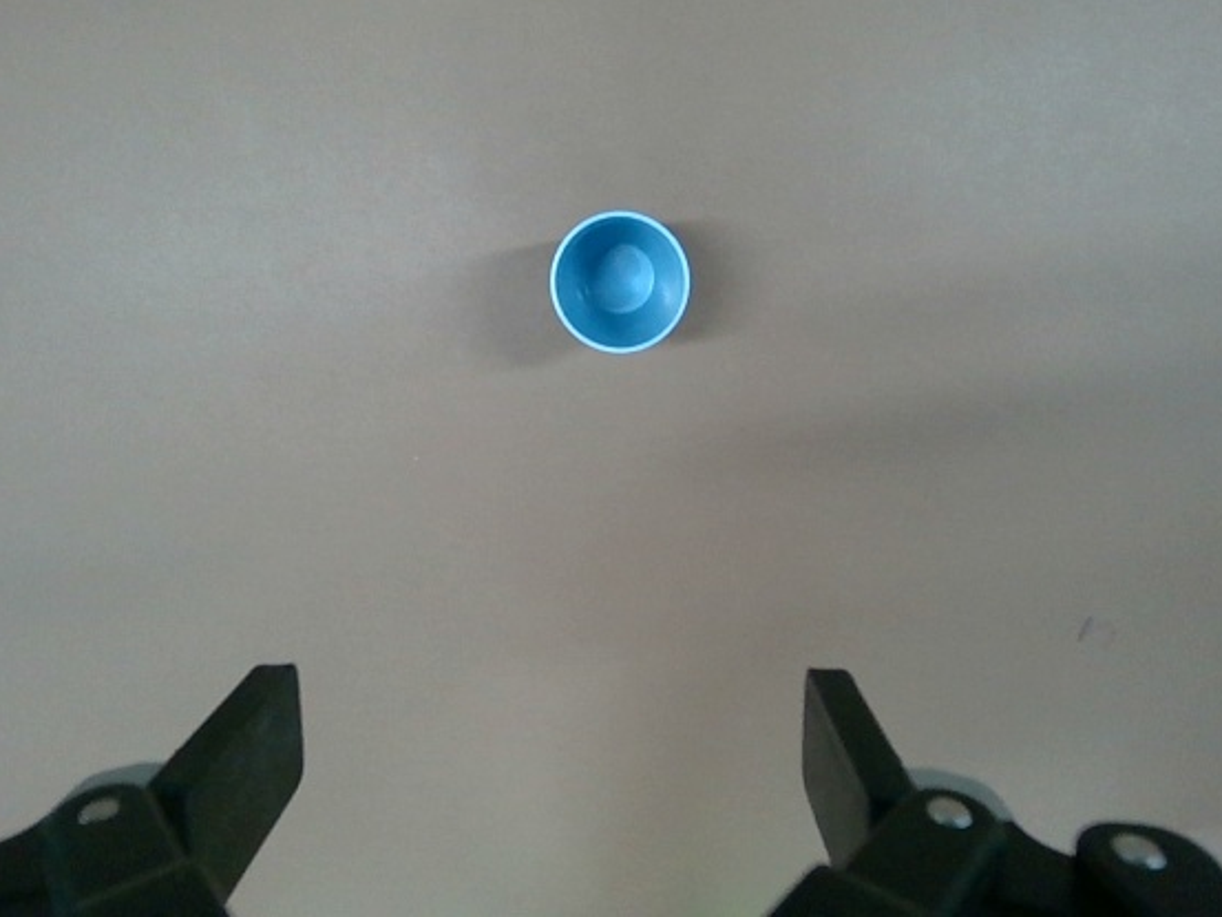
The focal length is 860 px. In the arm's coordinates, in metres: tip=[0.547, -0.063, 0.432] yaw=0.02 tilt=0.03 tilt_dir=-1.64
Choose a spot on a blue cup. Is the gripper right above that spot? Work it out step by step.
Blue cup: at (622, 277)
Spot straight below the gripper: (593, 412)
Offset right in the image ≈ 0.021 m
Offset up in the image ≈ 0.093 m
Image right, in the arm's axes = (cos(yaw), sin(yaw)) = (cos(0.02), sin(0.02)) = (1.000, 0.020)
Image up, in the arm's axes = (-sin(yaw), cos(yaw)) = (-0.020, 1.000)
Move = offset right · image right + offset up · image up = 0.021 · (1.000, 0.020) + 0.093 · (-0.020, 1.000) = (0.019, 0.093) m
Target = tip + move = (0.547, -0.063) + (0.019, 0.093) = (0.566, 0.030) m
Length of the move = √(0.019² + 0.093²) = 0.095 m
Lined up (within 0.02 m)? 0.095 ≥ 0.02, so no
